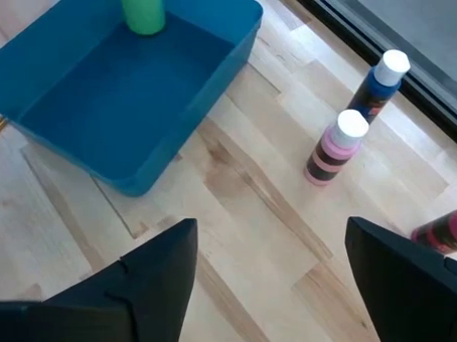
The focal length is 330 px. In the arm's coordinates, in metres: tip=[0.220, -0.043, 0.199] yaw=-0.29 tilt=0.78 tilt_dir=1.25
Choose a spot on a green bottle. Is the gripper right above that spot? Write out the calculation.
Green bottle: pixel (142, 15)
Spot straight below the gripper: (252, 291)
Error right in the picture ≈ -0.133 m
Error up in the picture ≈ 0.308 m
Picture right, in the arm's axes = (cos(yaw), sin(yaw)) = (cos(-0.29), sin(-0.29)) = (0.958, -0.286)
Picture up, in the arm's axes = (-sin(yaw), cos(yaw)) = (0.286, 0.958)
Move = error right × picture right + error up × picture up = -0.133 × (0.958, -0.286) + 0.308 × (0.286, 0.958) = (-0.039, 0.333) m
New position = tip + move = (0.220, -0.043) + (-0.039, 0.333) = (0.181, 0.290) m
Length of the move = √((-0.039)² + 0.333²) = 0.335 m
Lined up (within 0.02 m)? 0.335 ≥ 0.02, so no
